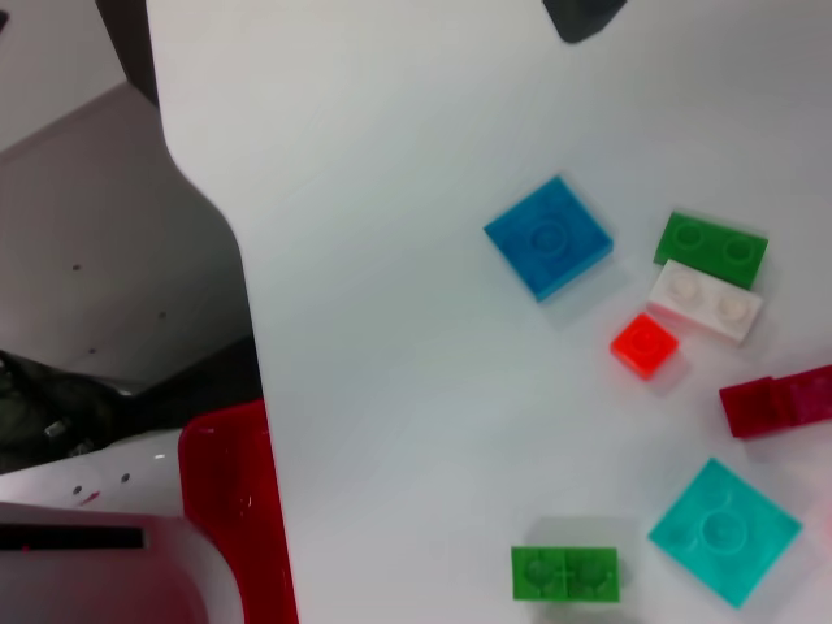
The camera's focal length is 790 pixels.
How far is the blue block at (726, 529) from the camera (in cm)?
23.2
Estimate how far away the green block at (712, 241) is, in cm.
26.3
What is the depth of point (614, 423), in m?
0.26
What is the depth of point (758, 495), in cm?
23.0
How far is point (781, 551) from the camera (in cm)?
22.6
